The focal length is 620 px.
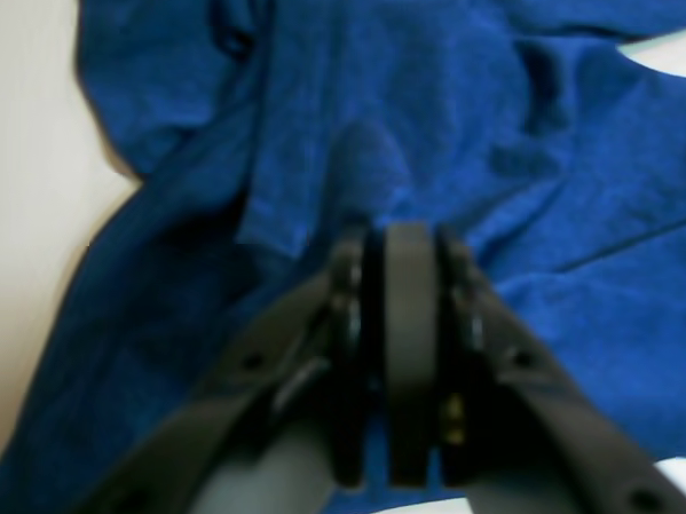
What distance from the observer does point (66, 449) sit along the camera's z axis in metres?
0.178

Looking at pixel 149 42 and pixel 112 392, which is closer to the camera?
pixel 112 392

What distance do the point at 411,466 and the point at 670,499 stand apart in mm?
48

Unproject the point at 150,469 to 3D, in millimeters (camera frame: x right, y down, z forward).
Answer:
(-20, 23, 67)

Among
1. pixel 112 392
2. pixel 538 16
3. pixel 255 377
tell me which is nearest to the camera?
pixel 255 377

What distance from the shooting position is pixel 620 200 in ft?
0.671

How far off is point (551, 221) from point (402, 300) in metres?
0.117

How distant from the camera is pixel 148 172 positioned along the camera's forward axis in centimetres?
23.0

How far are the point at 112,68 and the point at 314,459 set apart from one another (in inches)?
7.84

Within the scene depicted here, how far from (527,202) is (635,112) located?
0.223 ft

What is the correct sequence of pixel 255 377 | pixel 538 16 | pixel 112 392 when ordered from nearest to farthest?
pixel 255 377, pixel 112 392, pixel 538 16

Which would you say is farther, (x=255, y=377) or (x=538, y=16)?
(x=538, y=16)

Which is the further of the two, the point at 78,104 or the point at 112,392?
the point at 78,104

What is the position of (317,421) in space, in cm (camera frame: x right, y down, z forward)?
(-0.4, 2.4, 9.1)

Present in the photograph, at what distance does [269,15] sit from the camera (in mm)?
237

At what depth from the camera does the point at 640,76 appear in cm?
23.3

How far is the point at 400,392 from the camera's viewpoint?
9.9cm

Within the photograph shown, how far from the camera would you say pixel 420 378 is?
98mm

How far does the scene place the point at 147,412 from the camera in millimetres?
180

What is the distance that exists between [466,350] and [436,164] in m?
0.123

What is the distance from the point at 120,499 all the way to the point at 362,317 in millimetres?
49

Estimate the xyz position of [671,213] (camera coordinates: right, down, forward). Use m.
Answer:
(0.110, -0.015, 0.201)

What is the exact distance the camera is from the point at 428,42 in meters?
0.223
